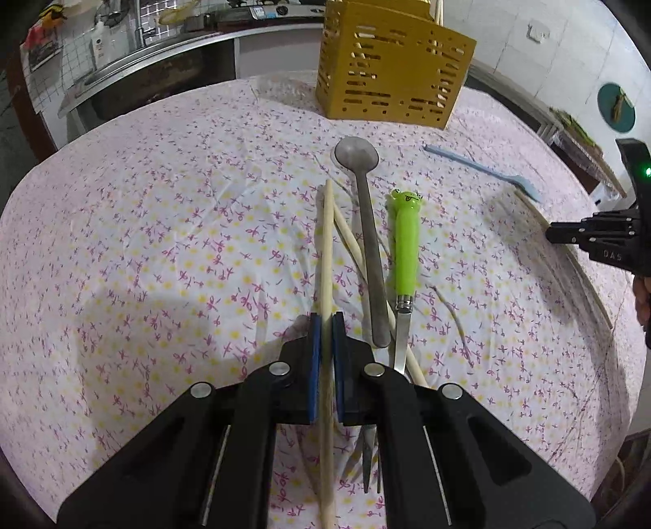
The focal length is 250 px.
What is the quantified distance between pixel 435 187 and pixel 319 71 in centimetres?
18.7

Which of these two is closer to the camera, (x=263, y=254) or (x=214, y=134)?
(x=263, y=254)

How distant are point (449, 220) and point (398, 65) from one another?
6.30 inches

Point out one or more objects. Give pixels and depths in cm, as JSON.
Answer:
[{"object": "green-handled fork", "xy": [405, 244], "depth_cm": 14.3}, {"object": "metal spoon", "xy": [366, 228], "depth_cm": 15.1}, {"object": "loose chopstick", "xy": [352, 241], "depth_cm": 14.6}, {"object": "wooden chopstick", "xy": [325, 252], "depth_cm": 14.1}]

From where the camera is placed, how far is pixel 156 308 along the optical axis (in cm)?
11.4

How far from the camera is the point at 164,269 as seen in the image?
12.6cm

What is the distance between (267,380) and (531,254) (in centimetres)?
22.8

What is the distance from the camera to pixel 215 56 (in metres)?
0.63

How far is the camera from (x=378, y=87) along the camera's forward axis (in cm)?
20.3

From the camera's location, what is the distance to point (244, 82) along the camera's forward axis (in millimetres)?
266

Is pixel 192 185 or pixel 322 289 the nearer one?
pixel 322 289

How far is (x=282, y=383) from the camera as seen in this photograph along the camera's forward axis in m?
0.07

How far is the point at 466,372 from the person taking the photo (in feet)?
0.38

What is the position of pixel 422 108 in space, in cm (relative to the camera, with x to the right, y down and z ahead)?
(10.9, -16.9, 23.0)

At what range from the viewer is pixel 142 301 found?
11.4cm

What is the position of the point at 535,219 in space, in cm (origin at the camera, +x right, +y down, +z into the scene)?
(22.3, -4.3, 19.4)

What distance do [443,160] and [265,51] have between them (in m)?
0.94

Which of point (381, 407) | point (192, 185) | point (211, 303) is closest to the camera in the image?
point (381, 407)
